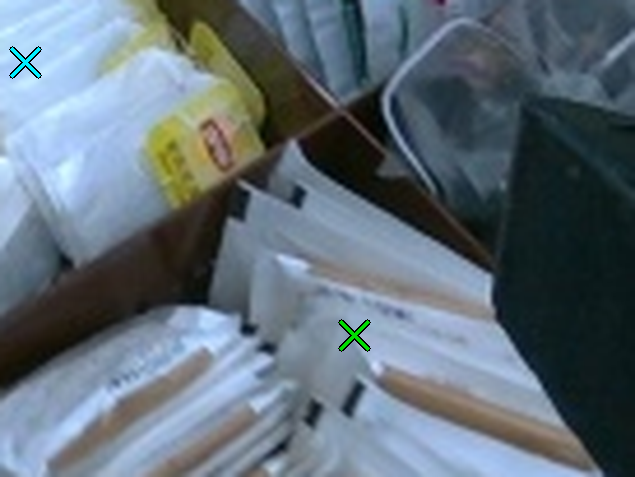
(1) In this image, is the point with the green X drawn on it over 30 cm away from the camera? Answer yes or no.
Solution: no
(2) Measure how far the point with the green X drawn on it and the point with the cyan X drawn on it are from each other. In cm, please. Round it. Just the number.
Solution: 11
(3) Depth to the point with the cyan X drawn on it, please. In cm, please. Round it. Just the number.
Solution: 24
